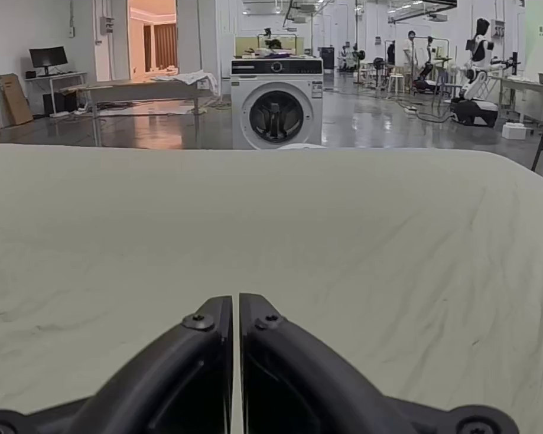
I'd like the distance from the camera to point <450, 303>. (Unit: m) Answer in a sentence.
Point <450, 303> lies at roughly 0.384 m from the camera.
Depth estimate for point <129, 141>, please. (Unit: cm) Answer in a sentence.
The range from the camera to point <129, 141> is 337.3 cm.
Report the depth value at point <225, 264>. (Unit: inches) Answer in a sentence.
The range from the camera to point <225, 264> is 18.6 in.
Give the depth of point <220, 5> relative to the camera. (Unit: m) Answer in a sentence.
In camera coordinates, point <220, 5> has a depth of 5.939 m.
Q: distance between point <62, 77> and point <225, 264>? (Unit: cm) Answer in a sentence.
Between point <62, 77> and point <225, 264>, the distance is 604.9 cm.
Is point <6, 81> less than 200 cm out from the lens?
no
